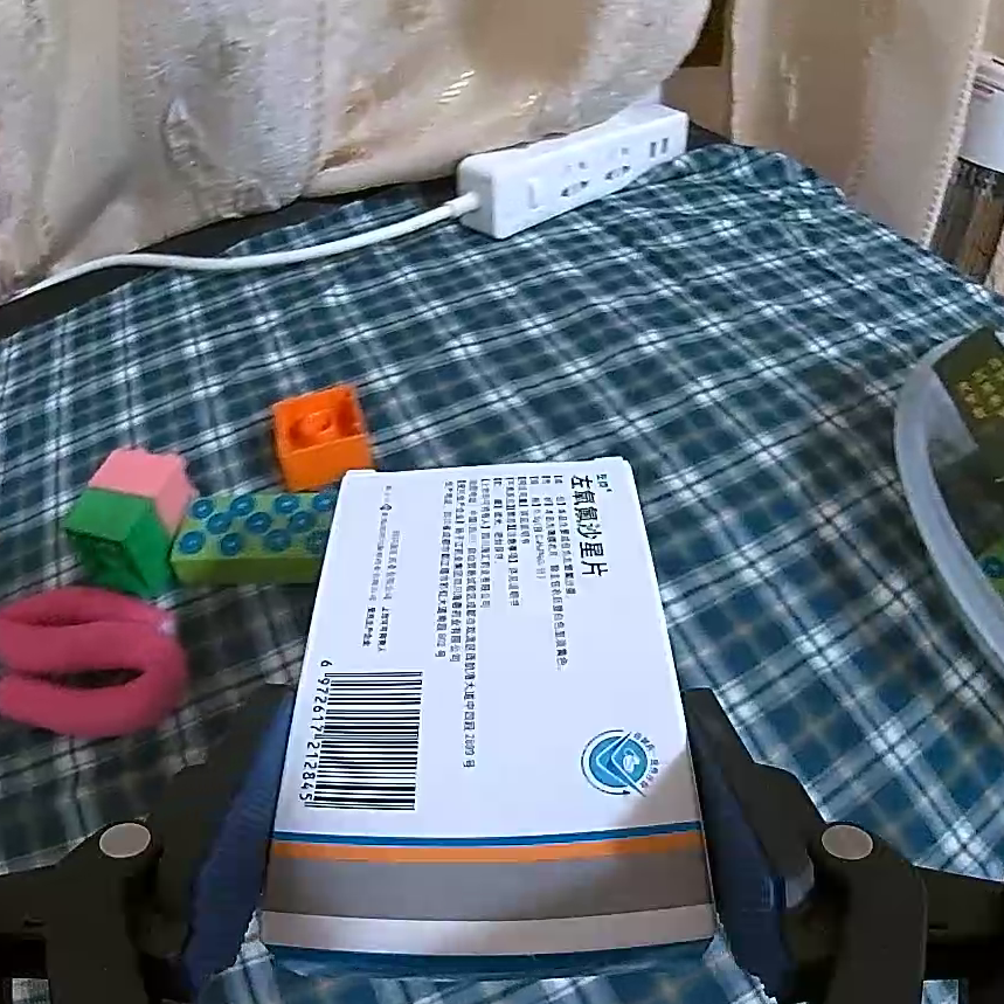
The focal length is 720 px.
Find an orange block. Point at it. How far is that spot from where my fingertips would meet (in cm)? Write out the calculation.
Where the fingertips would meet: at (481, 696), depth ≈ 13.1 cm
Orange block: at (320, 437), depth ≈ 25.5 cm
Forward = object depth − fingertip depth = 25.5 − 13.1 = 12.4 cm
Right of the fingertips ≈ -5.8 cm
Down from the fingertips ≈ -6.1 cm
Straight-line distance = √(forward² + right² + down²) = √(12.4² + (-5.8)² + (-6.1)²) = 15.0 cm
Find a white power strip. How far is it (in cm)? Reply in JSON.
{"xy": [528, 184], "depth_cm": 37.8}
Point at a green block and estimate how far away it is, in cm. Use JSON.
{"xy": [236, 537], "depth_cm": 23.1}
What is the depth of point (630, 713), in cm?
10.7
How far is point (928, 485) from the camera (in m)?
0.20
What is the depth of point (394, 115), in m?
0.40
